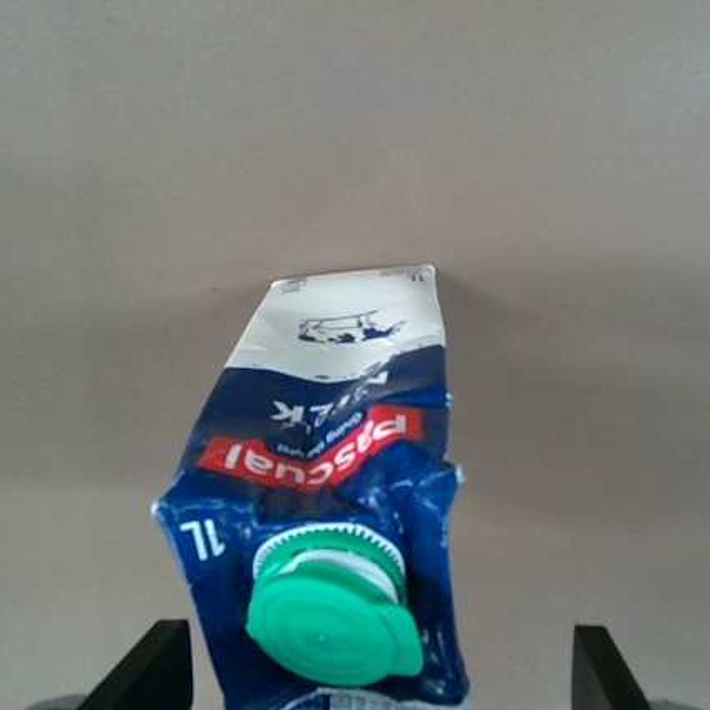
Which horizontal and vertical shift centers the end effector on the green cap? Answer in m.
left: 0.009 meters, then up: 0.025 meters

